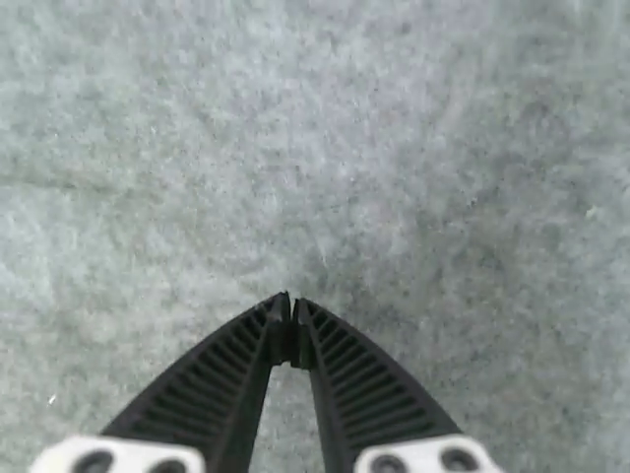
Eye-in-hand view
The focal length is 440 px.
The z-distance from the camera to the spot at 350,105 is 151 mm.
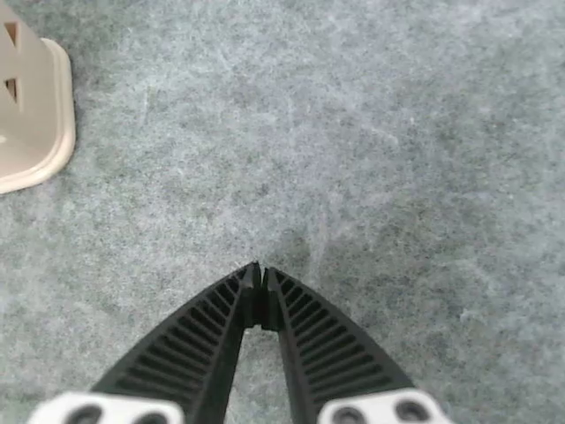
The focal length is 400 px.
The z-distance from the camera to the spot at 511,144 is 144 mm.
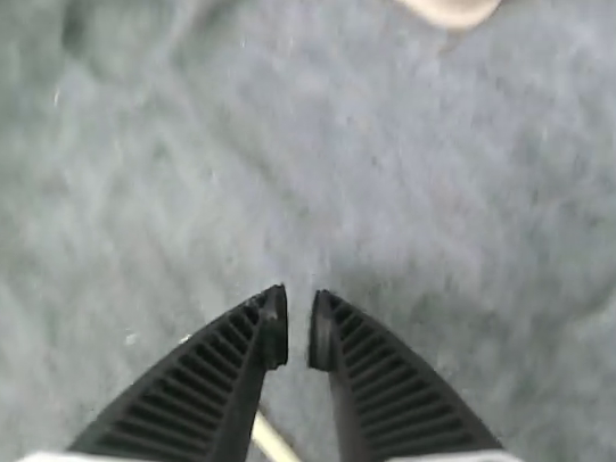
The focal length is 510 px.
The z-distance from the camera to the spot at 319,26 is 174 mm.
